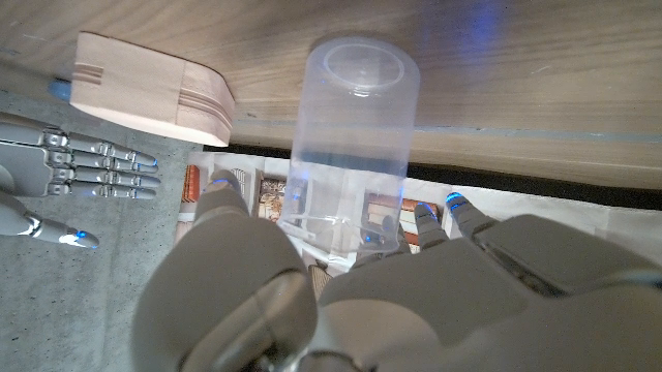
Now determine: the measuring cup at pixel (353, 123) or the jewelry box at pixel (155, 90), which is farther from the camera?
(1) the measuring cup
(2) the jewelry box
(2)

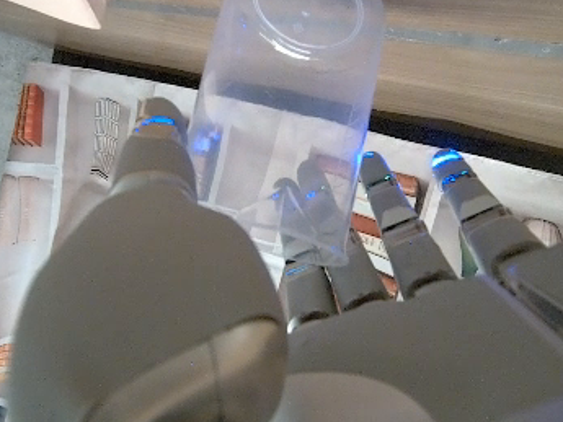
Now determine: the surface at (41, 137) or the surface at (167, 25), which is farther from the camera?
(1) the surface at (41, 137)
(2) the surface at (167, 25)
(1)

